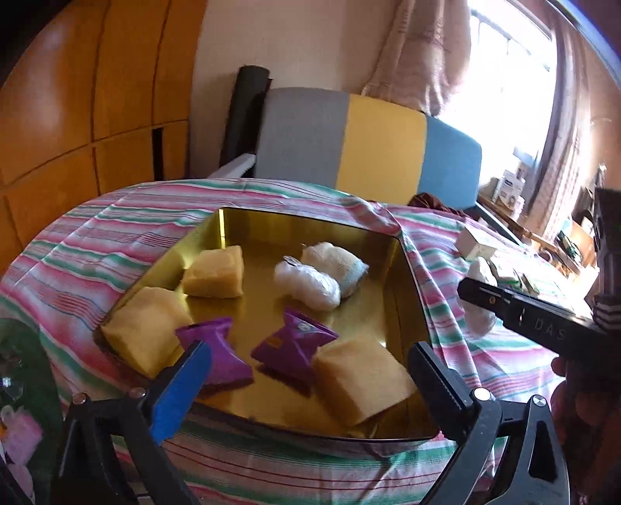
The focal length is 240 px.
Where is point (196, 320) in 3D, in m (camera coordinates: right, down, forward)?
(-0.118, 0.052, 0.229)

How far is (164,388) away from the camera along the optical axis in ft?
0.222

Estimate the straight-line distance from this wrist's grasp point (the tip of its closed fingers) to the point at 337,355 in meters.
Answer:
0.057

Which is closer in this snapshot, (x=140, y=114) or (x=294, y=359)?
(x=294, y=359)

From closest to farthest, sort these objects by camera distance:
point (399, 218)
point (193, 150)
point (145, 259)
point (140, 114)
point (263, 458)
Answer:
point (263, 458) < point (145, 259) < point (399, 218) < point (140, 114) < point (193, 150)

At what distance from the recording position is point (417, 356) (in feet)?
0.323

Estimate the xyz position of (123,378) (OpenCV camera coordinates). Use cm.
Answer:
(-17.0, 9.8, 15.3)

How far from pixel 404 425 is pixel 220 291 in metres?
0.228

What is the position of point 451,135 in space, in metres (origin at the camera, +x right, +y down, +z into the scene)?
(0.706, -0.671, 0.879)

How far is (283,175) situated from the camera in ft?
3.287

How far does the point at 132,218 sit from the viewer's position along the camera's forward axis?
1.284 feet

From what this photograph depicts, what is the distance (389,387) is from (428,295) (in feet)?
0.614

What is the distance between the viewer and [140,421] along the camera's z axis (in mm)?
49

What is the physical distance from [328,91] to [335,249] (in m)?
0.967

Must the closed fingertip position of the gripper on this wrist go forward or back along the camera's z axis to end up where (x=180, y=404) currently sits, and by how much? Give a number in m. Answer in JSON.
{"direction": "back", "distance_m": 0.057}

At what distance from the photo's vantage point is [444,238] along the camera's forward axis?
18.97 inches

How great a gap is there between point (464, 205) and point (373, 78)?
2.671ft

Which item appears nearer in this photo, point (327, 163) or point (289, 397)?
point (289, 397)

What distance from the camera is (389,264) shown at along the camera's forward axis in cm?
34.3

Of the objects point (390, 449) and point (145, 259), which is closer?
point (390, 449)

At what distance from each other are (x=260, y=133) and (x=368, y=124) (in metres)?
0.481

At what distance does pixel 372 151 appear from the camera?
0.930 meters

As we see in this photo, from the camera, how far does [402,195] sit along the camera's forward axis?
1.004m

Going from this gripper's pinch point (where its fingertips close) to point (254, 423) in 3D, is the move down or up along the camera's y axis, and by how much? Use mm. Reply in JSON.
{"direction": "down", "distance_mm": 54}

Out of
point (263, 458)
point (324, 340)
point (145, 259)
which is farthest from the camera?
point (145, 259)

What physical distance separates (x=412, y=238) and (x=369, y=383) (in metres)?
0.391

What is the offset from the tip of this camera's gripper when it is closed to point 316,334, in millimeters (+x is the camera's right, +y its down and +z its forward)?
(7, 18, 64)
